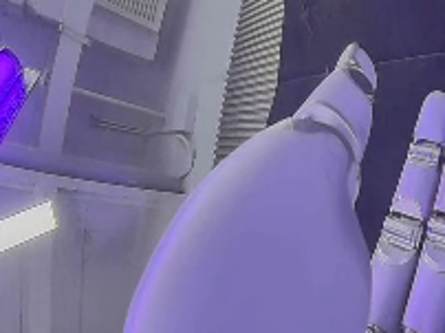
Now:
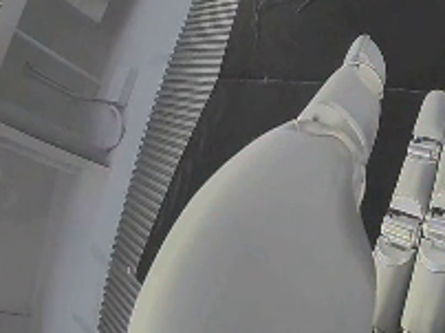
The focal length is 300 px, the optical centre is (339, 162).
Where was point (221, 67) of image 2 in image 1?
[279, 71]
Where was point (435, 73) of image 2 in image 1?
out of view
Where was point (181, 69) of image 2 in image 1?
[240, 83]
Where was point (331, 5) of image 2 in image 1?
out of view
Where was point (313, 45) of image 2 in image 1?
[373, 23]
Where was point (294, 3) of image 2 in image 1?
out of view
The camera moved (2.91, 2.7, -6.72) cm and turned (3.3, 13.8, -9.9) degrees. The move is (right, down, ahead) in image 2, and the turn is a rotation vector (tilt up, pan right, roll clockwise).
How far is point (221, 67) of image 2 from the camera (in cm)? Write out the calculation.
Same point in image 1: (279, 71)
Lens distortion: too large to triangulate
Depth by eye ≈ 125.9 cm
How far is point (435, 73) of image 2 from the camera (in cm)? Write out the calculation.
Same point in image 1: out of view, so can't triangulate
Depth by eye ≈ 77.5 cm
